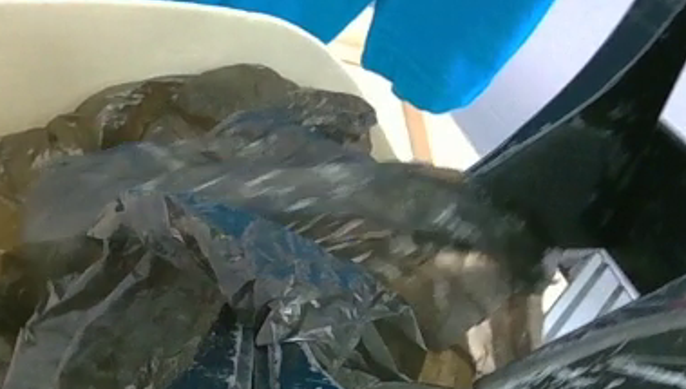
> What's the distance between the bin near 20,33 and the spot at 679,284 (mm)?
The vector from the bin near 20,33 to the spot at 679,284 has a length of 215 mm.
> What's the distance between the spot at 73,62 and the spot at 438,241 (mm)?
The vector from the spot at 73,62 to the spot at 438,241 has a length of 158 mm.
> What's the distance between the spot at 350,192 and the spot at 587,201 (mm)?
The vector from the spot at 350,192 to the spot at 587,201 has a length of 88 mm.
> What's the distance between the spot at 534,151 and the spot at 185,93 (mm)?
The vector from the spot at 534,151 to the spot at 185,93 has a length of 140 mm.
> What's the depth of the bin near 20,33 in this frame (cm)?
The bin near 20,33 is at a depth of 26.0 cm.
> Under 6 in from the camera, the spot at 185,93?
no
